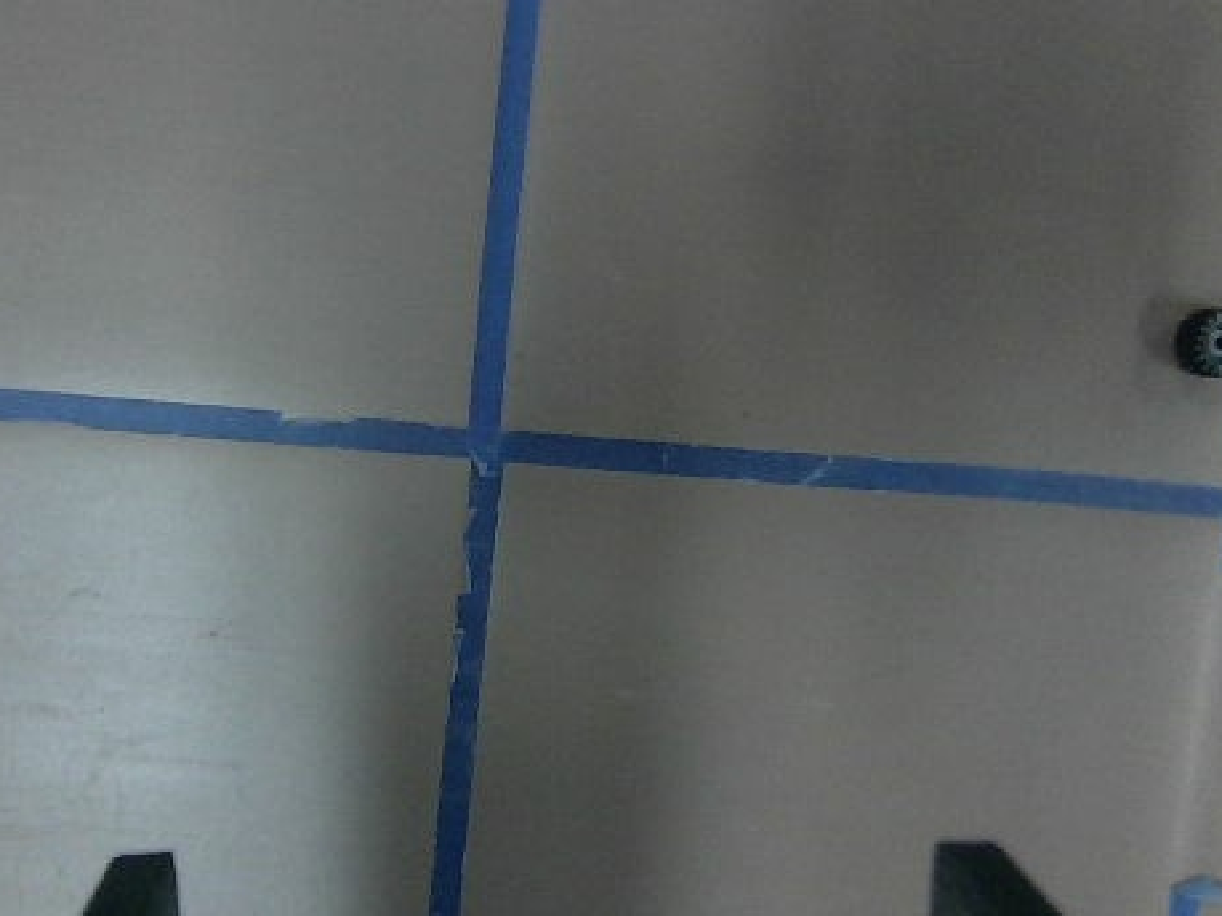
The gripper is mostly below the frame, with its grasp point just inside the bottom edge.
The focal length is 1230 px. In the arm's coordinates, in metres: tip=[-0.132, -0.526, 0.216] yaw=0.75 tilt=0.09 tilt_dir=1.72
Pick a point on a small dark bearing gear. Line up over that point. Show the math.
Small dark bearing gear: at (1218, 334)
Going straight down, the gripper lands at: (462, 589)
Offset right in the picture ≈ 0.232 m
Offset up in the picture ≈ 0.073 m
Picture right, in the arm's axes = (cos(yaw), sin(yaw)) = (cos(0.75), sin(0.75)) = (0.732, 0.682)
Picture up, in the arm's axes = (-sin(yaw), cos(yaw)) = (-0.682, 0.732)
Move = offset right · picture right + offset up · picture up = 0.232 · (0.732, 0.682) + 0.073 · (-0.682, 0.732) = (0.120, 0.212) m
Target = tip + move = (-0.132, -0.526) + (0.120, 0.212) = (-0.012, -0.314) m
Length of the move = √(0.120² + 0.212²) = 0.244 m
Lined up before the move (within 0.02 m)? 0.244 ≥ 0.02, so no
